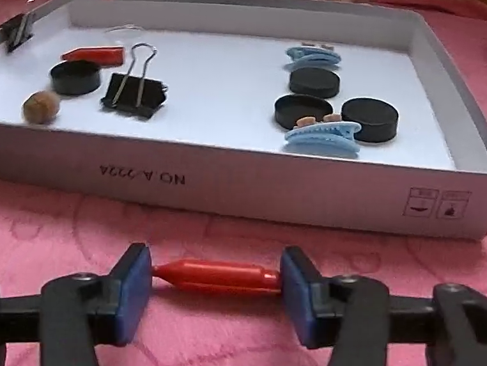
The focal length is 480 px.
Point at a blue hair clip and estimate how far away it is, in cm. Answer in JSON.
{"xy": [303, 55], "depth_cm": 32.5}
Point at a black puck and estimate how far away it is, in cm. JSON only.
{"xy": [378, 119], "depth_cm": 25.0}
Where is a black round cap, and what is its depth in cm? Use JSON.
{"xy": [72, 79], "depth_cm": 28.9}
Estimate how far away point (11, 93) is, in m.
0.292
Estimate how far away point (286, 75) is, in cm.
32.0
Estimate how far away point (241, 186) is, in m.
0.189
